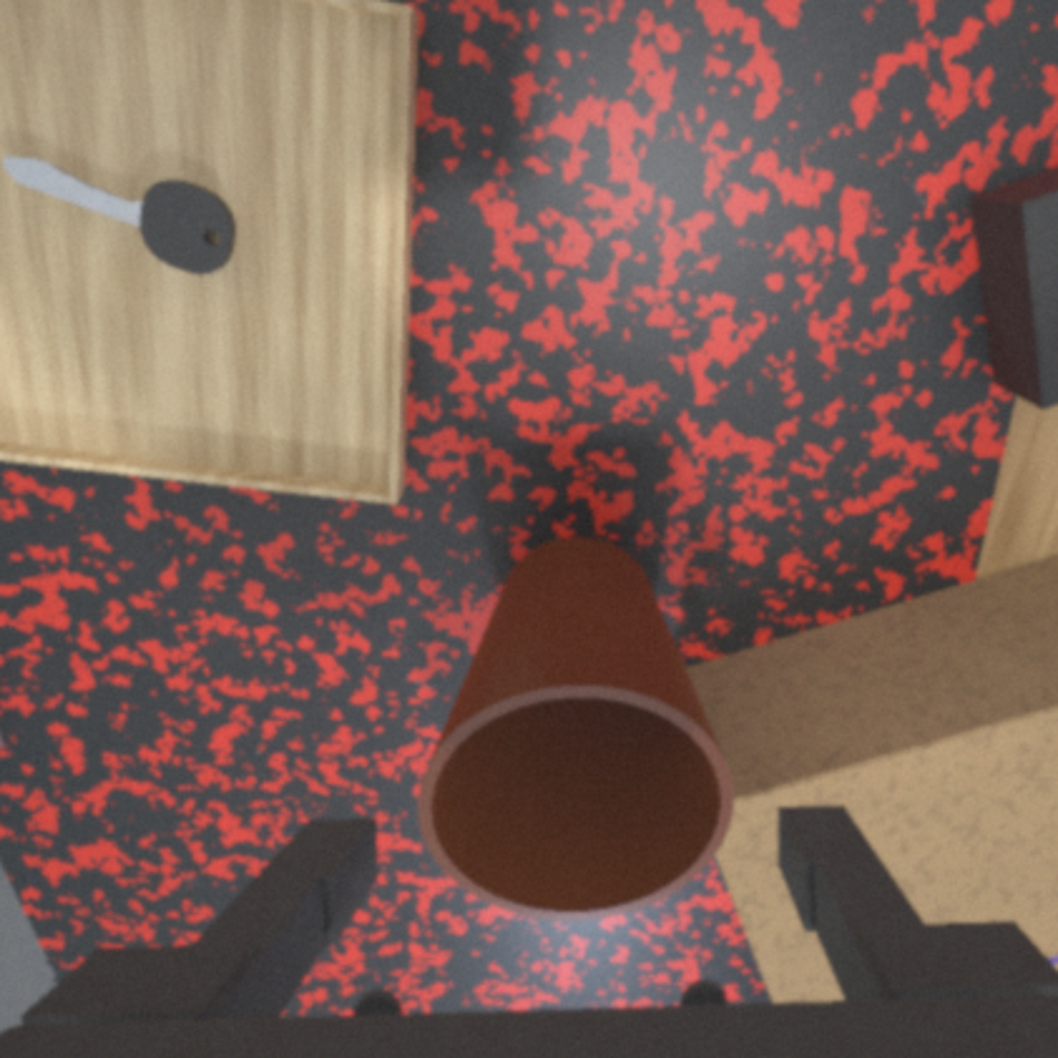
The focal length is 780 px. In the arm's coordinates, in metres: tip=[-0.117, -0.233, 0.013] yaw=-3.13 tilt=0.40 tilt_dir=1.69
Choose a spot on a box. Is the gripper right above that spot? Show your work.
Box: at (1016, 752)
Where the gripper would land: (577, 562)
Error right in the image ≈ 0.119 m
Error up in the image ≈ -0.038 m
Image right, in the arm's axes = (cos(yaw), sin(yaw)) = (cos(-3.13), sin(-3.13)) = (-1.000, -0.012)
Image up, in the arm's axes = (-sin(yaw), cos(yaw)) = (0.012, -1.000)
Move = error right × image right + error up × image up = 0.119 × (-1.000, -0.012) + (-0.038) × (0.012, -1.000) = (-0.119, 0.037) m
Target = tip + move = (-0.117, -0.233) + (-0.119, 0.037) = (-0.236, -0.196) m
Length of the move = √((-0.119)² + 0.037²) = 0.125 m
Lined up (within 0.02 m)? 0.125 ≥ 0.02, so no
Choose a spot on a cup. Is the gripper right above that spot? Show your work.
Cup: at (576, 765)
Where the gripper would land: (577, 562)
Error right in the image ≈ -0.003 m
Error up in the image ≈ -0.051 m
Image right, in the arm's axes = (cos(yaw), sin(yaw)) = (cos(-3.13), sin(-3.13)) = (-1.000, -0.012)
Image up, in the arm's axes = (-sin(yaw), cos(yaw)) = (0.012, -1.000)
Move = error right × image right + error up × image up = -0.003 × (-1.000, -0.012) + (-0.051) × (0.012, -1.000) = (0.002, 0.051) m
Target = tip + move = (-0.117, -0.233) + (0.002, 0.051) = (-0.115, -0.182) m
Length of the move = √(0.002² + 0.051²) = 0.051 m
Lined up (within 0.02 m)? 0.051 ≥ 0.02, so no
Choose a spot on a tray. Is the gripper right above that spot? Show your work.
Tray: at (126, 119)
Where the gripper would land: (577, 562)
Error right in the image ≈ -0.104 m
Error up in the image ≈ 0.121 m
Image right, in the arm's axes = (cos(yaw), sin(yaw)) = (cos(-3.13), sin(-3.13)) = (-1.000, -0.012)
Image up, in the arm's axes = (-sin(yaw), cos(yaw)) = (0.012, -1.000)
Move = error right × image right + error up × image up = -0.104 × (-1.000, -0.012) + 0.121 × (0.012, -1.000) = (0.105, -0.120) m
Target = tip + move = (-0.117, -0.233) + (0.105, -0.120) = (-0.012, -0.353) m
Length of the move = √(0.105² + (-0.120)²) = 0.159 m
Lined up (within 0.02 m)? 0.159 ≥ 0.02, so no
